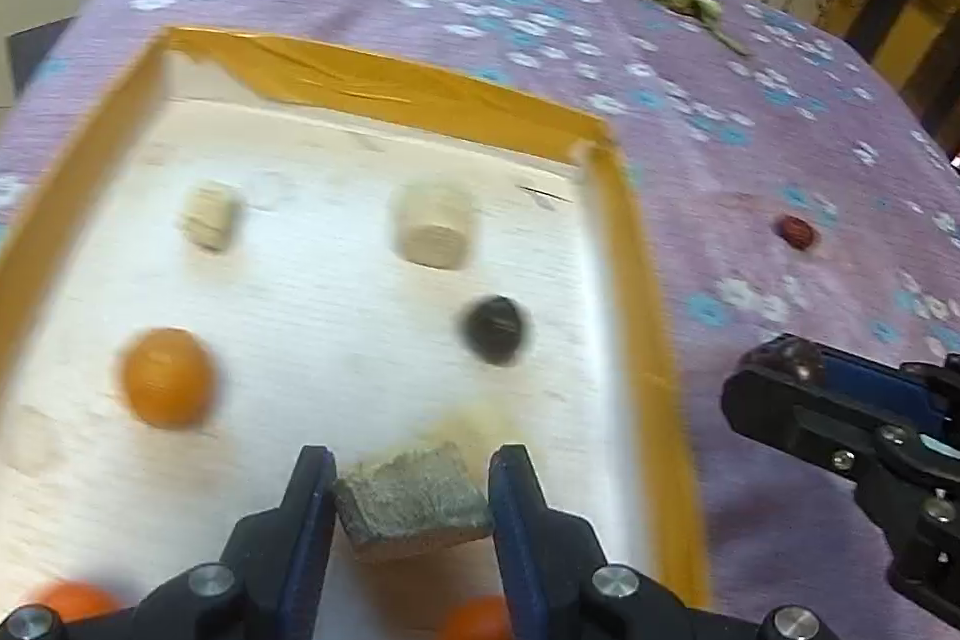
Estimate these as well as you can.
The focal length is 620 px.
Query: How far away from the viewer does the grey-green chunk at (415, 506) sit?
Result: 0.102 meters
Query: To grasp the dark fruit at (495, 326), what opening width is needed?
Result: 0.026 meters
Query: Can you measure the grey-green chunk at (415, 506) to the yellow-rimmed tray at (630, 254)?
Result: 0.181 meters
